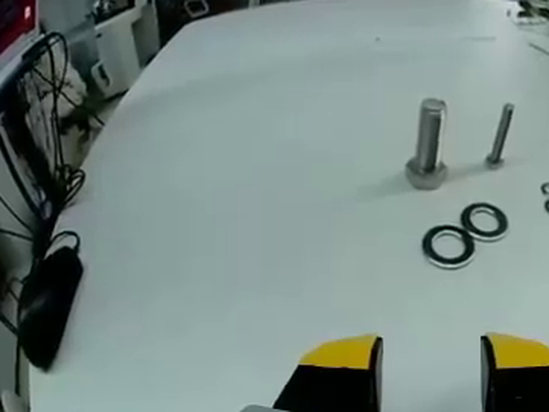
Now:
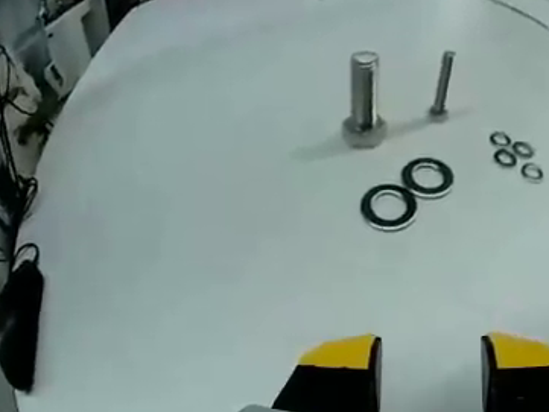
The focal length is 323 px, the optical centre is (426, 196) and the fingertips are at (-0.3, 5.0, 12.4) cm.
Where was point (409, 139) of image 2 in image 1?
[468, 183]
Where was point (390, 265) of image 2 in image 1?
[445, 301]
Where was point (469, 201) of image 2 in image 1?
[521, 246]
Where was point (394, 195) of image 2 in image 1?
[454, 235]
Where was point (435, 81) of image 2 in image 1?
[494, 131]
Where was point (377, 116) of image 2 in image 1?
[440, 160]
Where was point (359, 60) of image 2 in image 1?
[428, 107]
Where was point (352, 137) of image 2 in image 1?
[415, 178]
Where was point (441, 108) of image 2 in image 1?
[498, 157]
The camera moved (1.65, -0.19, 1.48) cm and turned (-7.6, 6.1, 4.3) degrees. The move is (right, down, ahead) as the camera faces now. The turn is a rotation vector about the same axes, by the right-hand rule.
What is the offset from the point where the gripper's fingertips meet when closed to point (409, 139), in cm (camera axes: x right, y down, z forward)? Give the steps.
In image 1: (468, 183)
Lens distortion: small
Corrected for the turn = (468, 183) rotated by (7.6, -6.1, -4.3) degrees = (431, 138)
Disparity in x = 431 - 409 = 22 px
Pixels from centre = 431 - 426 = 5 px
Depth = (focal length * move right - pixels from centre * move ahead) / disparity = (323 * 1.65 - 5 * 1.48) / 22 = (532.95 - 7.4) / 22 = 525.55 / 22 = 23.9 cm
Right of the camera = (x - centre x) * depth / focal length = (409 - 426) * 23.9 / 323 = -1.3 cm
Down from the camera = (y - centre y) * depth / focal length = (139 - 196) * 23.9 / 323 = -4.2 cm
Offset = (right, down, depth) - fingertips = (-1.3, -4.2, 23.9) - (-0.3, 5.0, 12.4) = (-1.0, -9.2, 11.5) cm
Between the fingers? no
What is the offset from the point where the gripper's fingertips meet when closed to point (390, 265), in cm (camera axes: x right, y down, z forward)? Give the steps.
In image 1: (445, 301)
Lens distortion: too large to triangulate
Estimated depth: about 17.9 cm
Right of the camera = (x - centre x) * depth / focal length = (390 - 426) * 17.9 / 323 = -2.0 cm
Down from the camera = (y - centre y) * depth / focal length = (265 - 196) * 17.9 / 323 = 3.8 cm
Offset = (right, down, depth) - fingertips = (-2.0, 3.8, 17.9) - (-0.3, 5.0, 12.4) = (-1.7, -1.2, 5.5) cm
Between the fingers? no
